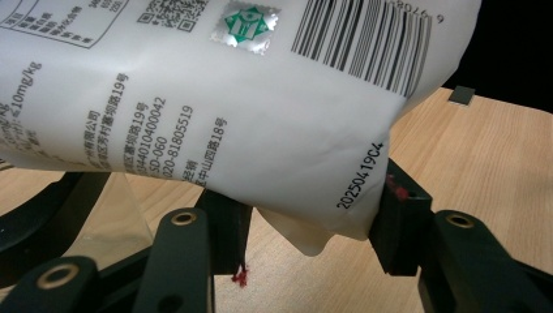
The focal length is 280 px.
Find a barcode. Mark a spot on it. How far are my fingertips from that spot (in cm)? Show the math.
Where the fingertips would meet: at (300, 175), depth ≈ 11.4 cm
Barcode: at (170, 13), depth ≈ 6.0 cm
Forward = object depth − fingertip depth = 6.0 − 11.4 = -5.4 cm
Right of the fingertips ≈ -3.2 cm
Down from the fingertips ≈ -3.8 cm
Total distance = √(forward² + right² + down²) = √((-5.4)² + (-3.2)² + (-3.8)²) = 7.3 cm
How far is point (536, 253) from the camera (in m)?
0.17
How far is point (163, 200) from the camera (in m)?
0.20
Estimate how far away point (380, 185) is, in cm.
6.8
